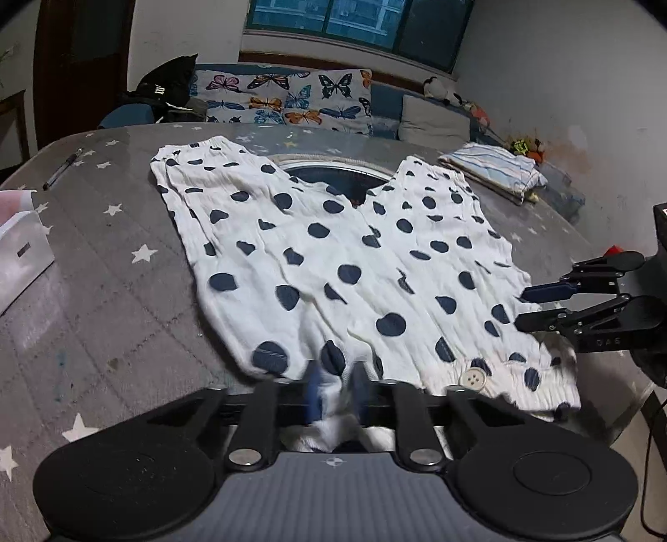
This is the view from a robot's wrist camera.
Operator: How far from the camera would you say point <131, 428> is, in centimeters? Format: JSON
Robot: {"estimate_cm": 6.1}
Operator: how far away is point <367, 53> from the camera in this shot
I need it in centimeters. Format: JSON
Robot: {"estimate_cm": 209.7}
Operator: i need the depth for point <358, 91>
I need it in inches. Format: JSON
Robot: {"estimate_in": 68.5}
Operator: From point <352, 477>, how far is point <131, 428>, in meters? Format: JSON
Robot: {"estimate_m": 0.056}
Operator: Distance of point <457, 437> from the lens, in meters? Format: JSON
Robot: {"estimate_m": 0.073}
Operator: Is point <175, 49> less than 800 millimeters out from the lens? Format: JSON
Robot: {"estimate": false}
